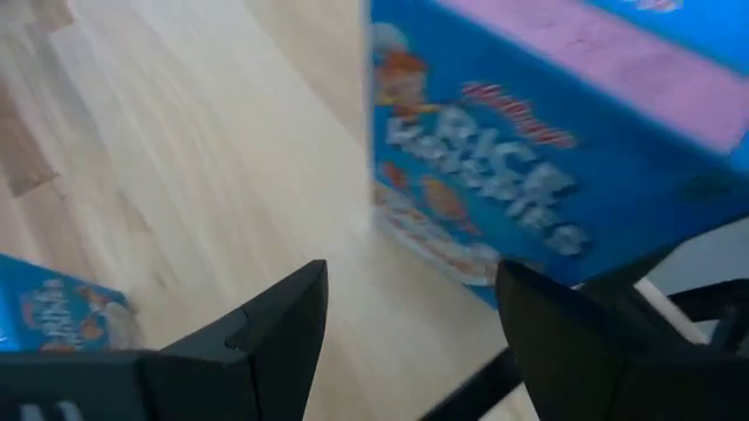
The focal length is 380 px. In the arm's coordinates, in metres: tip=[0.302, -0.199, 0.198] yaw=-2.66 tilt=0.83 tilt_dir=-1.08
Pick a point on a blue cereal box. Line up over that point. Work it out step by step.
Blue cereal box: at (63, 315)
Spot straight below the gripper: (405, 316)
Error right in the image ≈ -0.198 m
Error up in the image ≈ 0.013 m
Image right, in the arm's axes = (cos(yaw), sin(yaw)) = (cos(-2.66), sin(-2.66)) = (-0.886, -0.463)
Image up, in the arm's axes = (-sin(yaw), cos(yaw)) = (0.463, -0.886)
Move = error right · image right + error up · image up = -0.198 · (-0.886, -0.463) + 0.013 · (0.463, -0.886) = (0.181, 0.080) m
Goal = tip + move = (0.302, -0.199) + (0.181, 0.080) = (0.483, -0.119) m
Length of the move = √(0.181² + 0.080²) = 0.198 m
Lined up to begin with (within 0.02 m)? 0.198 ≥ 0.02, so no
